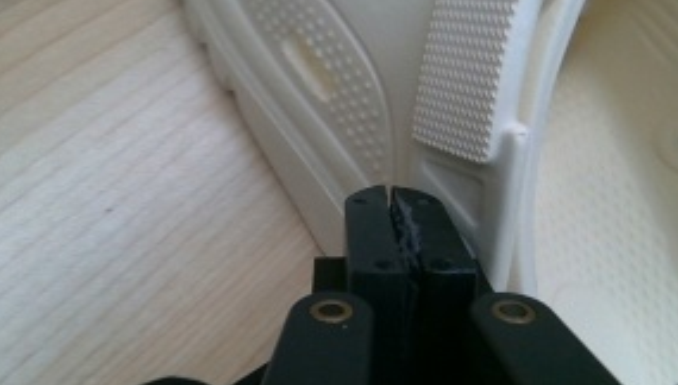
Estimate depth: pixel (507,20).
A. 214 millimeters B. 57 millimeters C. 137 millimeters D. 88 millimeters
D. 88 millimeters
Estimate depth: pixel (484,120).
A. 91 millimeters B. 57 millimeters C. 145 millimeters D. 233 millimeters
A. 91 millimeters
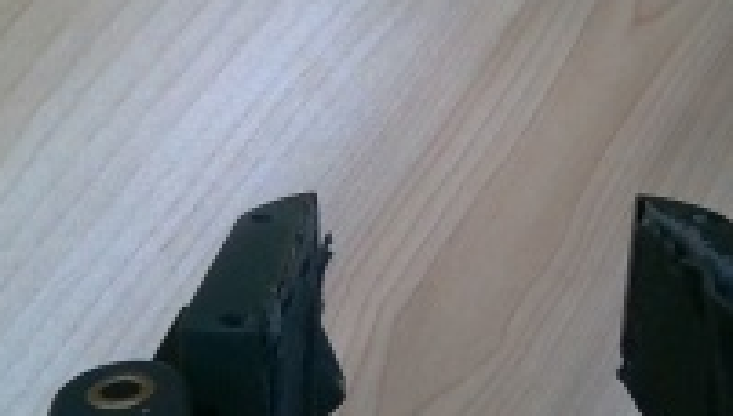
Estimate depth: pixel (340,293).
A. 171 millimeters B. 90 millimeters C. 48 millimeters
A. 171 millimeters
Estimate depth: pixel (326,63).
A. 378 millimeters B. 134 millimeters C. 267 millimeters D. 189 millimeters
D. 189 millimeters
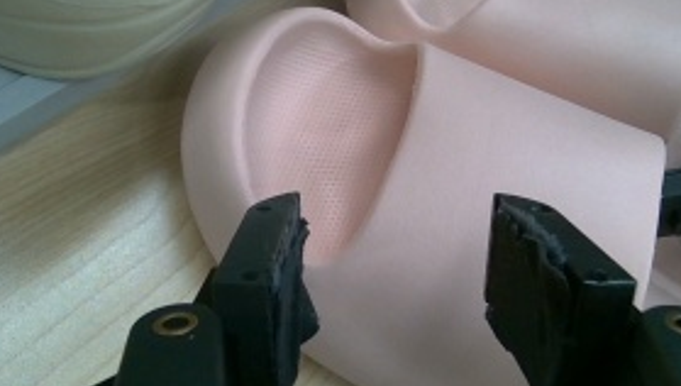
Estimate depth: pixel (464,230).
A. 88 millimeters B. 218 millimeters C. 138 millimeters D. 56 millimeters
C. 138 millimeters
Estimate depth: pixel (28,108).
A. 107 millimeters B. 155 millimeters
B. 155 millimeters
